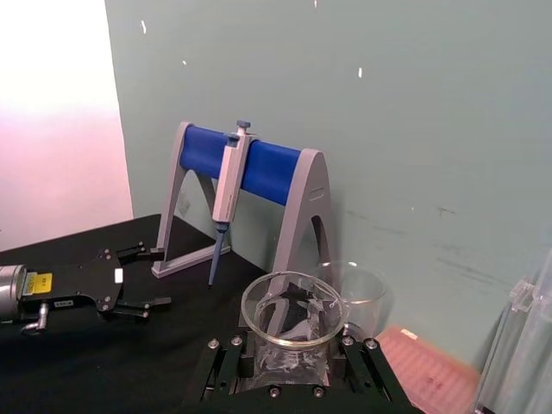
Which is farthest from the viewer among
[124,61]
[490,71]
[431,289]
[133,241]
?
[124,61]

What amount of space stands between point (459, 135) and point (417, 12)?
13.7cm

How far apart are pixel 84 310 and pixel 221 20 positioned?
20.80 inches

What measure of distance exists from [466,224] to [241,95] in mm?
409

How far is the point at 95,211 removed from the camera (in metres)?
1.059

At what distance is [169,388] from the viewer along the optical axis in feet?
1.314

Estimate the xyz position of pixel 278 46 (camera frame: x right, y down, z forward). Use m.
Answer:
(0.006, -0.240, 0.504)

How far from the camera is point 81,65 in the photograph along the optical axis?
0.908 meters

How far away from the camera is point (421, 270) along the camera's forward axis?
41.7cm

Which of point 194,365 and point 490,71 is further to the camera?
point 194,365

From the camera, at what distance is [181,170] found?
58.3 centimetres

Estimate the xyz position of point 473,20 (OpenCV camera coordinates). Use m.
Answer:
(0.188, -0.177, 0.318)

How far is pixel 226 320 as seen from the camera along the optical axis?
516 millimetres

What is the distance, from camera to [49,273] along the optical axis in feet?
1.221

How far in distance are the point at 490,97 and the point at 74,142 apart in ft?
3.295

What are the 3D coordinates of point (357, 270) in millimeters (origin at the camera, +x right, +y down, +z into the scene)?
(112, 85, 456)

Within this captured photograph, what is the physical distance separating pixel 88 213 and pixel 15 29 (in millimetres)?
507

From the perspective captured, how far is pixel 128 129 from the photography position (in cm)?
99.8

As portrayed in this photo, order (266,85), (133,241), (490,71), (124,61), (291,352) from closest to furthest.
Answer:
1. (291,352)
2. (490,71)
3. (266,85)
4. (133,241)
5. (124,61)

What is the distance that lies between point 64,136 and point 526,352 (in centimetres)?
108.4

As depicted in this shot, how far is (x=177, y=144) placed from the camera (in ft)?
1.879

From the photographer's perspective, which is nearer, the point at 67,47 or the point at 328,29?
the point at 328,29

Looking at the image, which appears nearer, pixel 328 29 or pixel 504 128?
pixel 504 128
